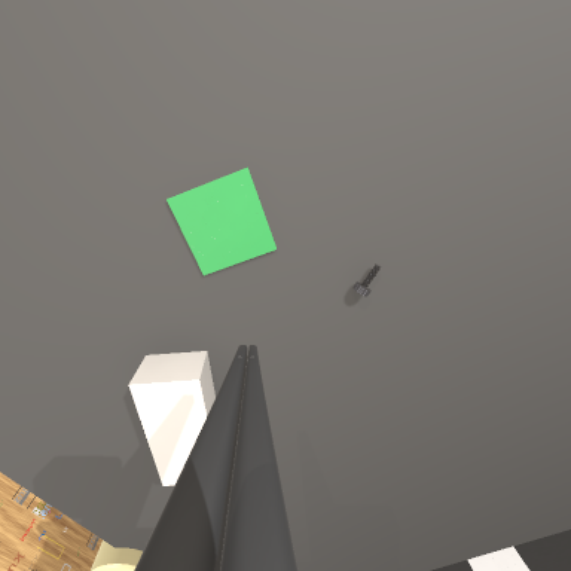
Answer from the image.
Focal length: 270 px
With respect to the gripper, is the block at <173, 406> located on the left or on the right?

left

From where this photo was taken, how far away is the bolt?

around 229 mm

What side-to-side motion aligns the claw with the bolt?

90 mm right

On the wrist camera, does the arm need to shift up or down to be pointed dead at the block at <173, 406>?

down

